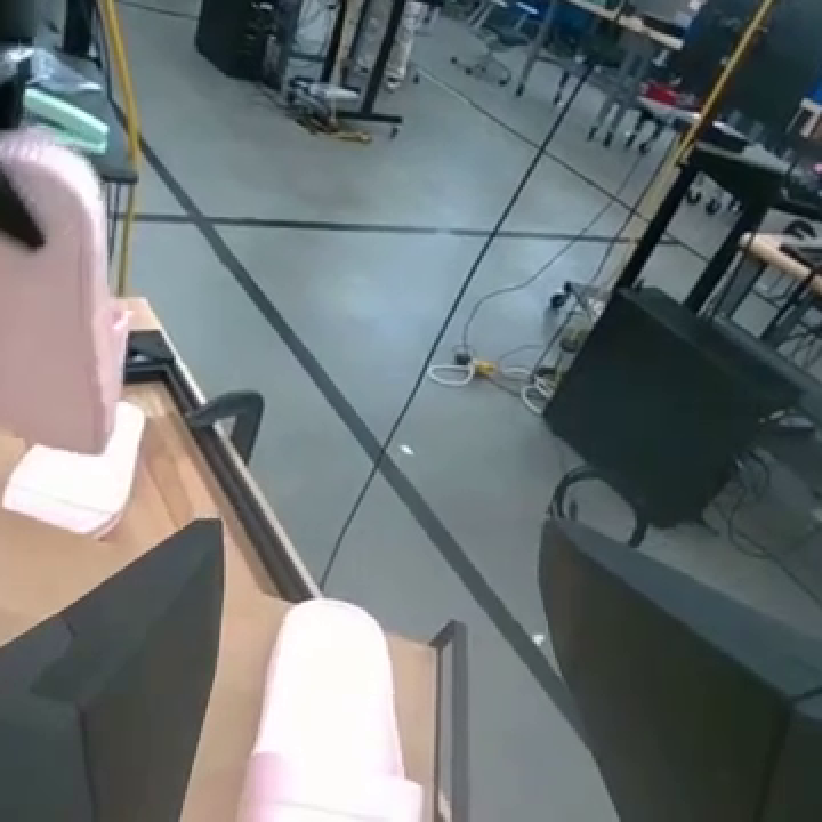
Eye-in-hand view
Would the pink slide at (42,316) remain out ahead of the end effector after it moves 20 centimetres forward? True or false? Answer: true
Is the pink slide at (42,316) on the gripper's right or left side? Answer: Hmm, left.
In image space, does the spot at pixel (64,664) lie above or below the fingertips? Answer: In the picture, the spot at pixel (64,664) is below the fingertips.
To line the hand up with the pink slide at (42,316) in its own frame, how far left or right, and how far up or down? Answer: It's 17.2 centimetres to the left and 3.9 centimetres down.
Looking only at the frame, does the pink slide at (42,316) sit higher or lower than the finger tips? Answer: In the frame, the pink slide at (42,316) appears higher than the finger tips.
